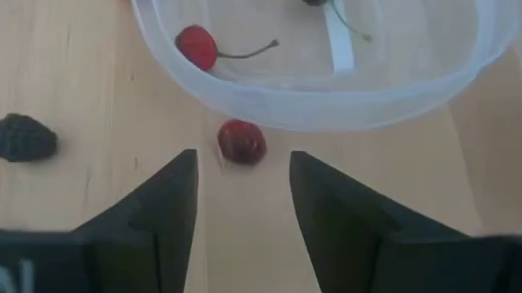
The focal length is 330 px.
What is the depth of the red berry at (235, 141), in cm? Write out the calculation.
Actual size ≈ 2.3 cm
Endpoints: (218, 141), (265, 141)
Size in the image = 265 − 218 = 47 px
Distance = focal length × actual size / size in the image = 330 × 2.3 / 47 = 16.1 cm
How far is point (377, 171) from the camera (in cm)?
17.0
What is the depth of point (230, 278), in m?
0.152
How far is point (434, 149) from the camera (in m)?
0.175
